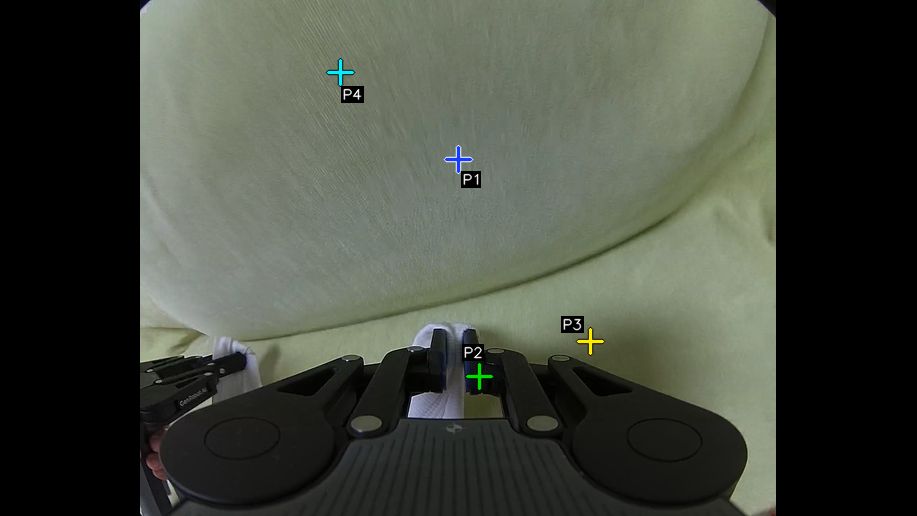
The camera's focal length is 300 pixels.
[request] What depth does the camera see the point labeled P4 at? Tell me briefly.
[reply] It's 0.113 meters away.
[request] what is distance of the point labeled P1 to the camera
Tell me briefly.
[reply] About 0.157 meters.
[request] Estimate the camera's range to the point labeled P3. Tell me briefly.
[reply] Maybe 0.167 meters.
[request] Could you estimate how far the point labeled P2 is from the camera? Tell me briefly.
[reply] Roughly 0.099 meters from the viewpoint.
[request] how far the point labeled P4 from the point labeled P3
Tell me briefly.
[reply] About 0.208 meters, straight-line.
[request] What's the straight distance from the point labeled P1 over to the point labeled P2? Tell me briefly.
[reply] Looks like 0.116 meters.
